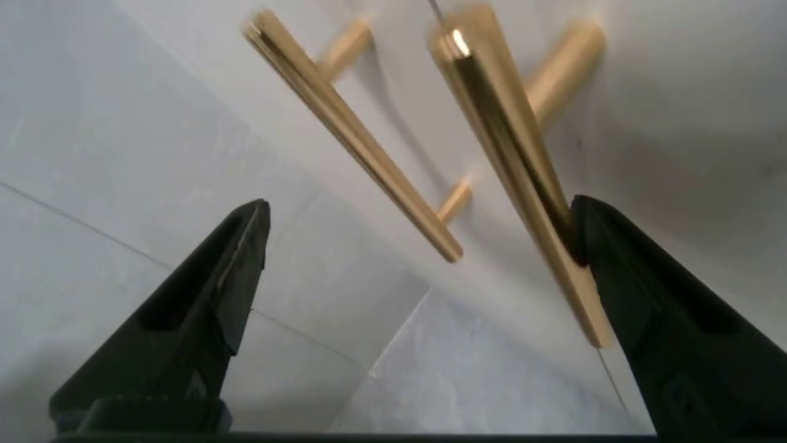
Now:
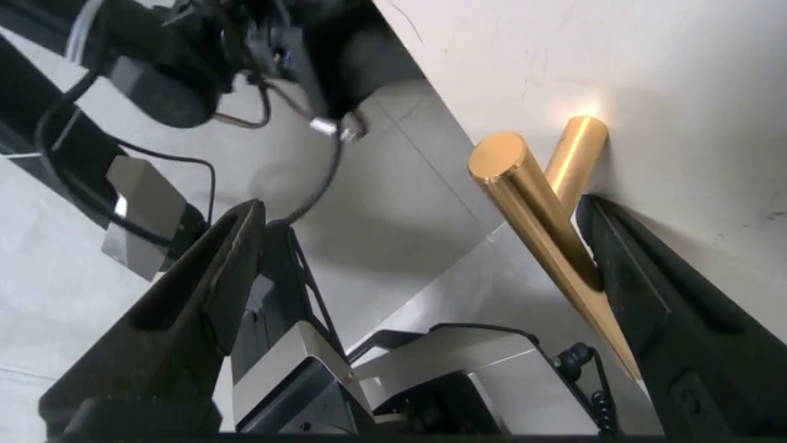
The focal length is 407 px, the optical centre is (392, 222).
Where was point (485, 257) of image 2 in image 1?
[351, 412]
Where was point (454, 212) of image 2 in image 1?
[303, 379]
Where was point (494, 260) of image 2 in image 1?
[362, 413]
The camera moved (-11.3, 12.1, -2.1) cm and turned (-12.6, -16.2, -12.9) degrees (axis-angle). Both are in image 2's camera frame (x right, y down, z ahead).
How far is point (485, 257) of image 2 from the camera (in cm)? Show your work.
In image 1: (351, 412)
Lens distortion: small
With the camera's turn undone = (351, 412) rotated by (12.6, 16.2, 12.9) degrees = (436, 312)
Parallax in y = 312 - 257 = 55 px
Pixels from centre = 312 - 222 = 90 px
Depth = (focal length * move down - pixels from centre * move ahead) / parallax = (407 * 12.1 - 90 * (-2.1)) / 55 = (4924.7 - (-189)) / 55 = 5113.7 / 55 = 93.0 cm
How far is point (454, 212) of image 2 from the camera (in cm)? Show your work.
In image 1: (303, 379)
Lens distortion: small
With the camera's turn undone = (303, 379) rotated by (12.6, 16.2, 12.9) degrees = (400, 271)
Parallax in y = 271 - 212 = 59 px
Pixels from centre = 271 - 222 = 49 px
Depth = (focal length * move down - pixels from centre * move ahead) / parallax = (407 * 12.1 - 49 * (-2.1)) / 59 = (4924.7 - (-102.9)) / 59 = 5027.6 / 59 = 85.2 cm
